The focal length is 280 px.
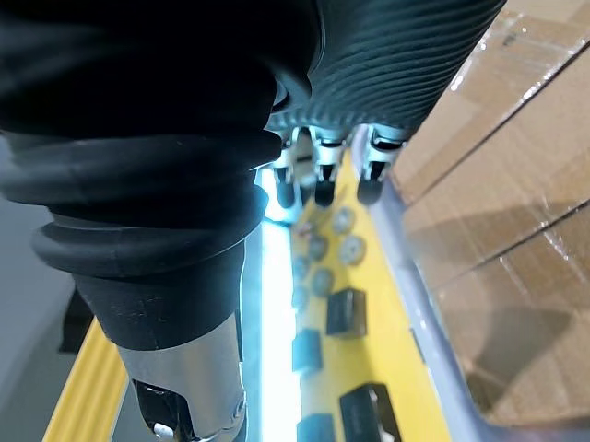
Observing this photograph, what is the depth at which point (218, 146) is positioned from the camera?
50 mm

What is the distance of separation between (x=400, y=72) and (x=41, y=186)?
8.7 cm

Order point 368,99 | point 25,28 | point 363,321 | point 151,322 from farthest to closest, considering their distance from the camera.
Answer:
point 363,321 > point 368,99 > point 151,322 > point 25,28

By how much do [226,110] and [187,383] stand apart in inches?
2.65

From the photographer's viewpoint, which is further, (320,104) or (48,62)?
(320,104)

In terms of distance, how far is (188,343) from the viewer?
0.220 ft

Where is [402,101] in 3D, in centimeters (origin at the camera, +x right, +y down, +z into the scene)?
(3.7, -4.2, 9.0)

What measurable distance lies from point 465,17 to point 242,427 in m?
0.139

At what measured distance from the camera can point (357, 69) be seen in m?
0.076

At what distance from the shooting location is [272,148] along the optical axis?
0.062m

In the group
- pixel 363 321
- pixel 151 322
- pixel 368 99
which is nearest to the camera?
pixel 151 322

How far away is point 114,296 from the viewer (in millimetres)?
57

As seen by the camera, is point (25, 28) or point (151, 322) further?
point (151, 322)

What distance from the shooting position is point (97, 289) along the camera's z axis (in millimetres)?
57

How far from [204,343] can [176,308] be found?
1.4 cm

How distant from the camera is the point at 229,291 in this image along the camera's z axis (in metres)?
0.068

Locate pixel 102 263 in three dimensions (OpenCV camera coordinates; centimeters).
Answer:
(-3.4, 0.6, 5.1)

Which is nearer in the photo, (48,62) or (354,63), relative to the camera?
(48,62)

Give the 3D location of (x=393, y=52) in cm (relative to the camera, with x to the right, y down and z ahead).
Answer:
(2.6, -4.6, 7.1)

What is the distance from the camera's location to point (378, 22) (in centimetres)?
6.3

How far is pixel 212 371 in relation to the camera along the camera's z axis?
0.075m

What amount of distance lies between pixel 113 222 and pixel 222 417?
69 millimetres
